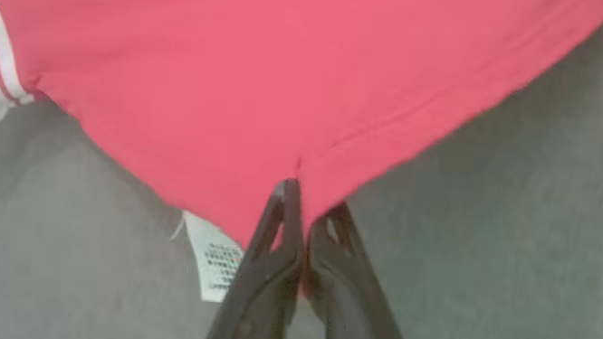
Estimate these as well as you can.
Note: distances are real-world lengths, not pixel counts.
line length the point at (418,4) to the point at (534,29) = 5.5cm.
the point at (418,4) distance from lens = 21.9cm.
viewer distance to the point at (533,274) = 18.3cm.
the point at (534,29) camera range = 19.2cm.
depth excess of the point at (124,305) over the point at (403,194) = 4.0cm.
